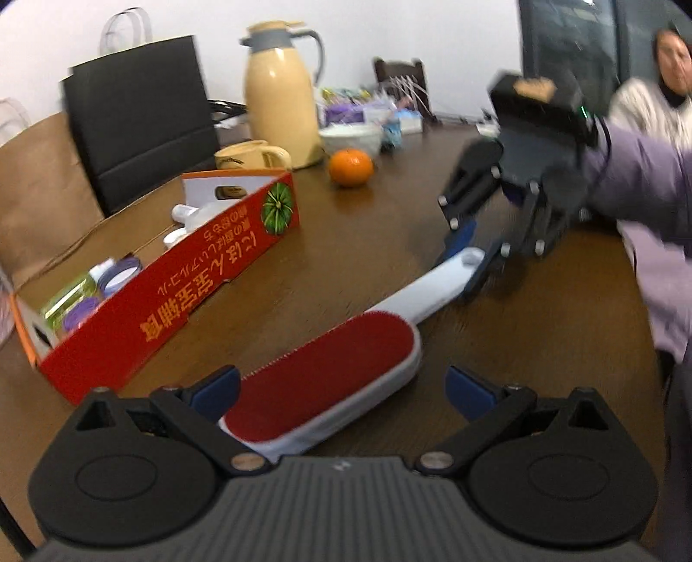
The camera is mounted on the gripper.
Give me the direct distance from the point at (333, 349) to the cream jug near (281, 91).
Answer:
0.520m.
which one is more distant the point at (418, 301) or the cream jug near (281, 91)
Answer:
The cream jug near (281, 91).
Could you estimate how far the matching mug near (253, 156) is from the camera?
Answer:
0.485m.
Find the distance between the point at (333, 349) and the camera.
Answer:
0.180m.
